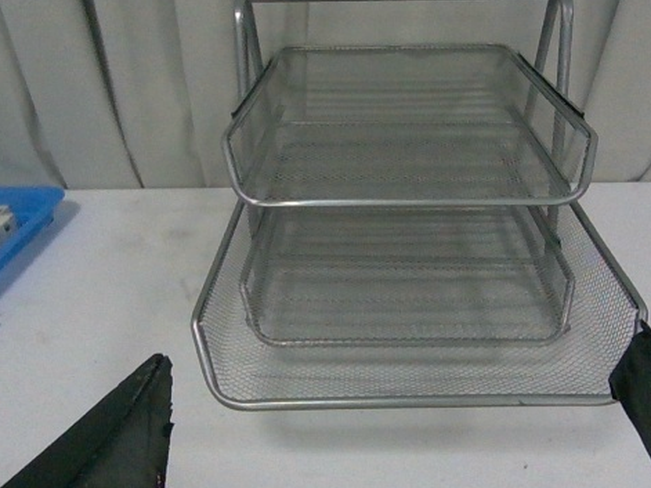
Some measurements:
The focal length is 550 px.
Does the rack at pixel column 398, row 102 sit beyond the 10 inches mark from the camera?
yes
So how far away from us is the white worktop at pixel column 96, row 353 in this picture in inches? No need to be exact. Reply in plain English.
That's 19 inches.
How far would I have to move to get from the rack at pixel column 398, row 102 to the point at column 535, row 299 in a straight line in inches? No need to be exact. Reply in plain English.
Straight line: 11 inches.
